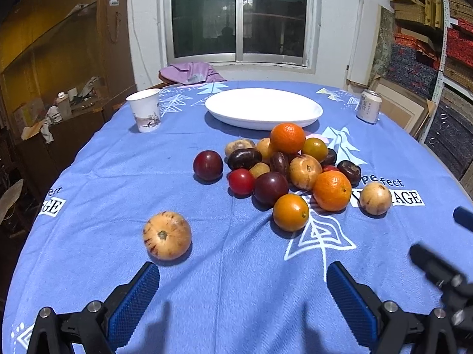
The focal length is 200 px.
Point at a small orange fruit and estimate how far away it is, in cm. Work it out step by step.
Position in the image: (288, 138)
Edge pixels: (270, 132), (304, 143)
Span in pixels = √((304 − 270)² + (143 − 132)²) = 36 px
Physical span ≈ 4.4 cm
Distance = focal length × physical span / span in pixels = 200 × 4.4 / 36 = 24.4 cm
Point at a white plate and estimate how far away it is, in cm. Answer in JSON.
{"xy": [246, 108], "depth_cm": 44.7}
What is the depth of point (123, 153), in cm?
31.6
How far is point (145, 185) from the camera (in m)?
0.26
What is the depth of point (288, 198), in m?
0.20
